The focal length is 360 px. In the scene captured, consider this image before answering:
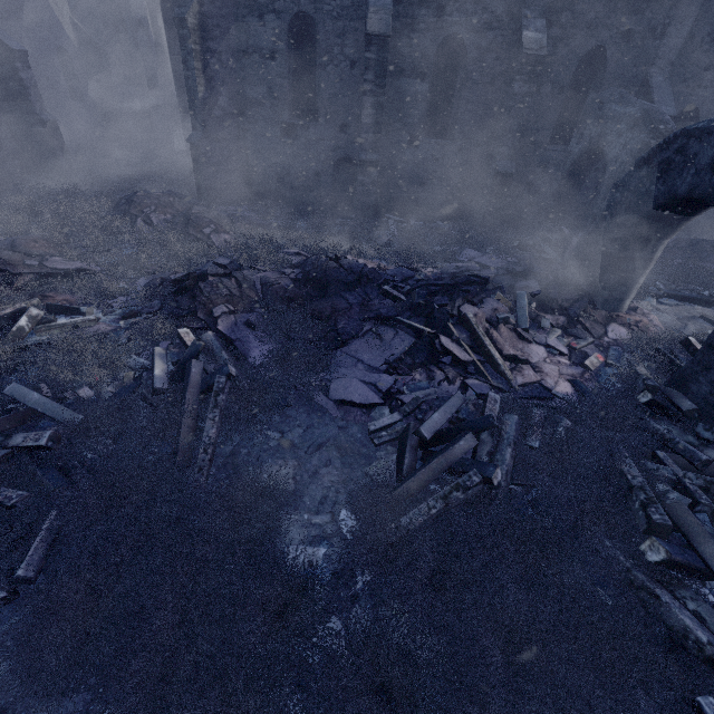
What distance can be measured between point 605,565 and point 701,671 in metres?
0.96

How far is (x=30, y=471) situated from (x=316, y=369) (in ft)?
12.1

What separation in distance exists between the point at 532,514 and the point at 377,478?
5.90 ft

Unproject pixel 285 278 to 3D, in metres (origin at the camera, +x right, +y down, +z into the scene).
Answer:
(-1.58, -1.72, 7.82)

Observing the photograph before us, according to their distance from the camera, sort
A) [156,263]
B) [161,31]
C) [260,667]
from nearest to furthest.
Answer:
1. [260,667]
2. [156,263]
3. [161,31]

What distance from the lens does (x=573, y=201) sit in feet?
42.6

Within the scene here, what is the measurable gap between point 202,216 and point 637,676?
11.8 m

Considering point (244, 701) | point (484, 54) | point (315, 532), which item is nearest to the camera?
point (244, 701)

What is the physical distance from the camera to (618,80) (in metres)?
11.0

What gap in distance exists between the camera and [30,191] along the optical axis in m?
11.6

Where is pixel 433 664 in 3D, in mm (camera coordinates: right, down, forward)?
(641, 2578, 2994)

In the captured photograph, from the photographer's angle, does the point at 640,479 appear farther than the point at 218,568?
Yes

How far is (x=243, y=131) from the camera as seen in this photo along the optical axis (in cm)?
1161

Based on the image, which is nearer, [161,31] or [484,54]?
[484,54]

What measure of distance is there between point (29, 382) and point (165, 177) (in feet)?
38.6

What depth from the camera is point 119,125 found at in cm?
1806

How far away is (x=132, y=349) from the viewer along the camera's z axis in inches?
229

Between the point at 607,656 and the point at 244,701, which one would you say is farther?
the point at 607,656

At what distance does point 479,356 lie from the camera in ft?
21.6

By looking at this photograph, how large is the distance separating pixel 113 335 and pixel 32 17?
54.7ft

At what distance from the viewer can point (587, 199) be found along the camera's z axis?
13.0m

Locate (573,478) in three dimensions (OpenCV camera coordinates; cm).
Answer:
(279, 155, 458)

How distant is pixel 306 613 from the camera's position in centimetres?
325
